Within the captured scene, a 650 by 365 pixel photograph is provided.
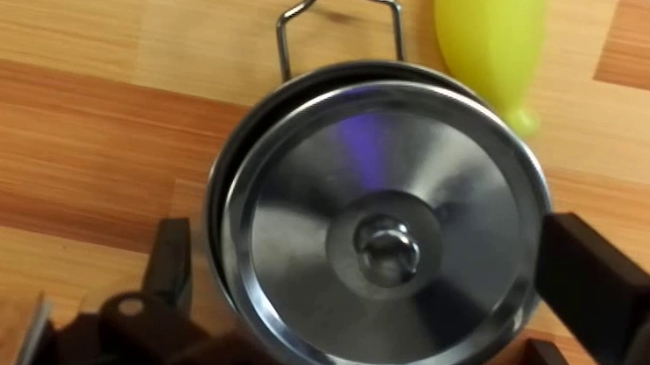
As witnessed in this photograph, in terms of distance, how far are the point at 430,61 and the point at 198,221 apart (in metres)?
0.101

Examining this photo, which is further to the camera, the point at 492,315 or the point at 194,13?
the point at 194,13

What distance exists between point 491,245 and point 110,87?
137 millimetres

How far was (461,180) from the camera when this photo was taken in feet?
0.600

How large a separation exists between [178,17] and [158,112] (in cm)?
3.4

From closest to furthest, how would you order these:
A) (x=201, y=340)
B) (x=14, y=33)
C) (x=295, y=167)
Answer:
1. (x=201, y=340)
2. (x=295, y=167)
3. (x=14, y=33)

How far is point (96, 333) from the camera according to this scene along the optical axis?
109 millimetres

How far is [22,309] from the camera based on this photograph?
104 millimetres

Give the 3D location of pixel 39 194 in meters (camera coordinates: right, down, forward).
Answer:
(-0.107, 0.005, 0.231)

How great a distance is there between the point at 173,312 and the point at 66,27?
14.5 centimetres

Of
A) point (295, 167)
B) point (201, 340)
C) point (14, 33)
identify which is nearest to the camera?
point (201, 340)

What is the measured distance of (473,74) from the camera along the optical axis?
20.5 centimetres

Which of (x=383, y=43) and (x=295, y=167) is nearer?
(x=295, y=167)

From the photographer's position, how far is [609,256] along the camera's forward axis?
140mm

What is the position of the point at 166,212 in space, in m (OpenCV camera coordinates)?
(-0.060, 0.011, 0.236)

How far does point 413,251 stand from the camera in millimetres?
186

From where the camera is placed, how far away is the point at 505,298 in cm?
18.9

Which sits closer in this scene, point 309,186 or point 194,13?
point 309,186

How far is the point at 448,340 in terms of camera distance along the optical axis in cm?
19.1

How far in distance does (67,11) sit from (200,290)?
0.360 ft

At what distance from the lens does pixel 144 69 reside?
0.221m

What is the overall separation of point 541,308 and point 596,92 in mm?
82

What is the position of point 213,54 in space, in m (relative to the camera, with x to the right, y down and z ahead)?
(-0.039, -0.045, 0.221)
